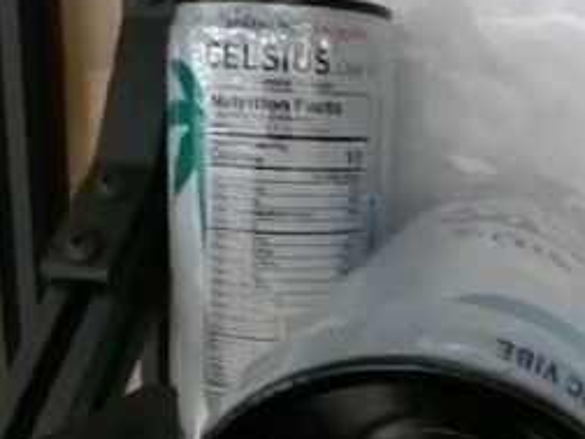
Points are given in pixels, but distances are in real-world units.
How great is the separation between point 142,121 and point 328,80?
0.178 feet

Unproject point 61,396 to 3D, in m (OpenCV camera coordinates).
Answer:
(-0.054, 0.042, 0.182)

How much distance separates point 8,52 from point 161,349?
0.328ft

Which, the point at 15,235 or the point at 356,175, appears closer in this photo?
the point at 356,175

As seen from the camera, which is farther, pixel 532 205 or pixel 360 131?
pixel 532 205

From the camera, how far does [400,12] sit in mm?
213

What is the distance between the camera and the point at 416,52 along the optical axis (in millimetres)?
213

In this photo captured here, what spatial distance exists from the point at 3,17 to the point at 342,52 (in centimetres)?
11.2

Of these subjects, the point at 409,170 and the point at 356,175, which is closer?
the point at 356,175

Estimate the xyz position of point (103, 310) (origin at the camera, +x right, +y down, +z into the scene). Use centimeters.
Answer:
(-4.6, 2.3, 19.1)

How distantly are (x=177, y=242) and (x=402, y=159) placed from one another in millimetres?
71

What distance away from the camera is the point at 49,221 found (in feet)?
0.821

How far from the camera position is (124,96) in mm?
208

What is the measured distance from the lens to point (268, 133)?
6.89 inches

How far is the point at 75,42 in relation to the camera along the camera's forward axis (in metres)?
0.246

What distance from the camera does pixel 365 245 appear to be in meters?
0.186

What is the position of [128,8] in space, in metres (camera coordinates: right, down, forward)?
(-0.043, -0.057, 0.214)

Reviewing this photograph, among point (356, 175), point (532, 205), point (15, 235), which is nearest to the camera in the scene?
point (356, 175)

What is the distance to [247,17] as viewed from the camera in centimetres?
17.7

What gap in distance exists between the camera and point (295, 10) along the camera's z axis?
6.94 inches

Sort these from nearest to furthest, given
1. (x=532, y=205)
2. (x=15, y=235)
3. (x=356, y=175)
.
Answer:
(x=356, y=175) → (x=532, y=205) → (x=15, y=235)

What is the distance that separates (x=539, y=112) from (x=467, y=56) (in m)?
0.025

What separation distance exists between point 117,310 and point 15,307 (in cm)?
8.1
